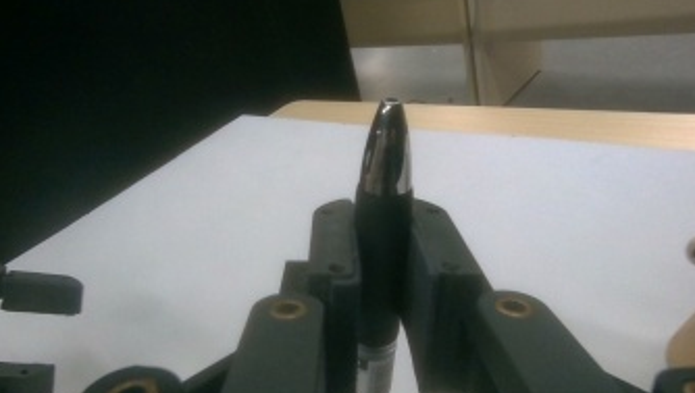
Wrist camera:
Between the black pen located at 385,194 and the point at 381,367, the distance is 3.8 cm.
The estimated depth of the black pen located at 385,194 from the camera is 8.8 cm.
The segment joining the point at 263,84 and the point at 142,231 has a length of 97.0 cm.
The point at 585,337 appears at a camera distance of 22.8 cm.
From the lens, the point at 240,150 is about 54.5 cm away.
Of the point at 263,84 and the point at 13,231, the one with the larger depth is the point at 263,84.
